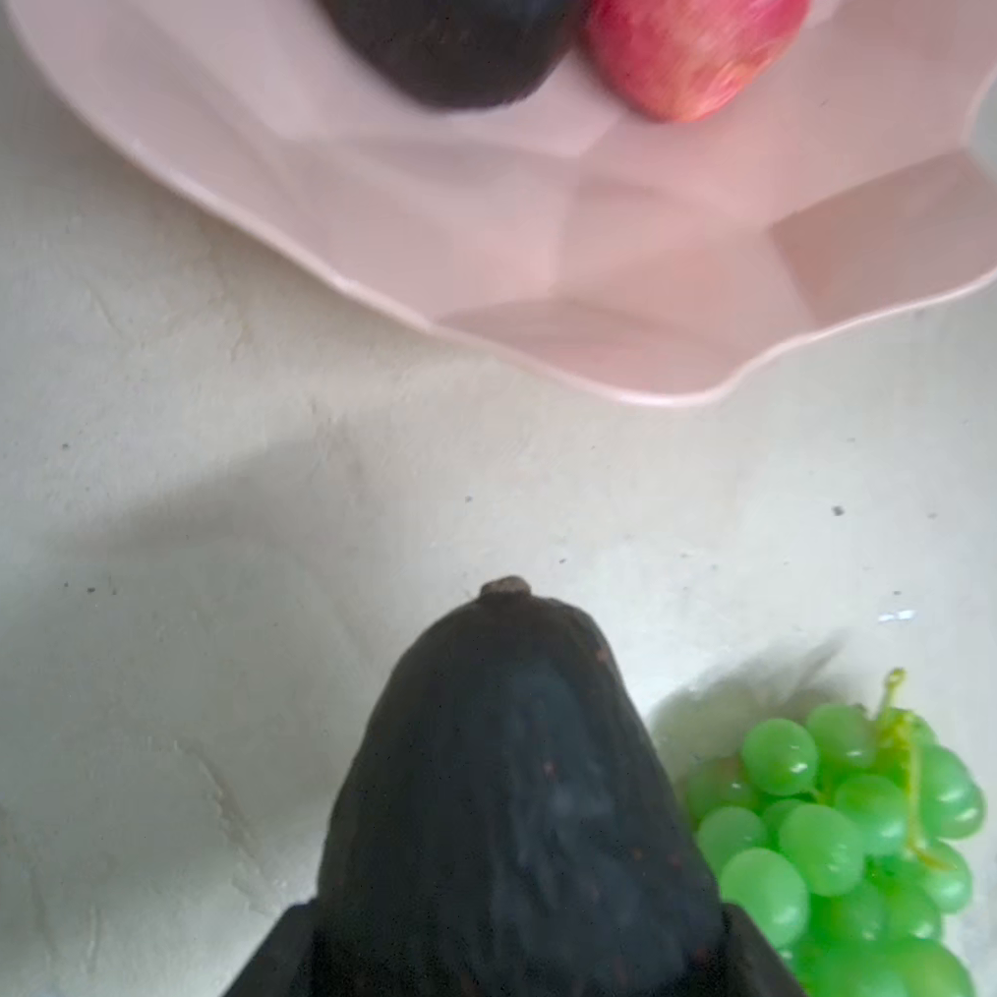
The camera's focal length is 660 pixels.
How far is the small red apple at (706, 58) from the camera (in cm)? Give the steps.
Physical span ≈ 4.6 cm
Edge pixels: (594, 58), (775, 58)
Span in pixels = 775 − 594 = 181 px
Depth = focal length × physical span / span in pixels = 660 × 4.6 / 181 = 16.8 cm
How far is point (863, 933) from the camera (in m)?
0.15
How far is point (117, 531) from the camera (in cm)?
15.1
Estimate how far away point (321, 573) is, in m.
0.16
